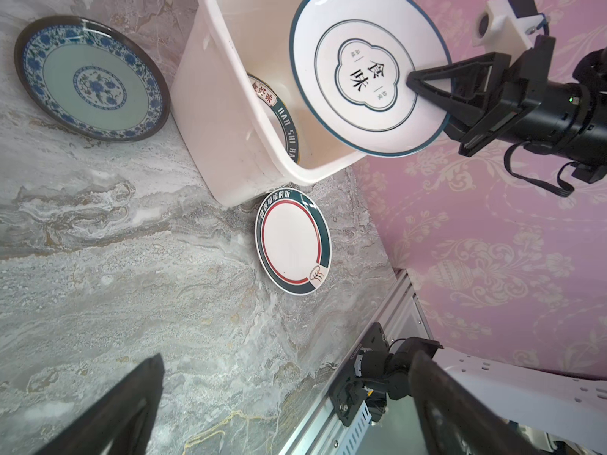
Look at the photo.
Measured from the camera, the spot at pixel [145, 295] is 11.5 inches away.
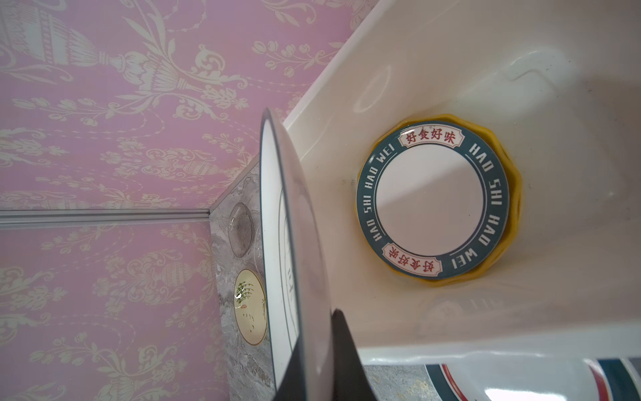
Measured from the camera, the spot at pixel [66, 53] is 12.7 inches away.
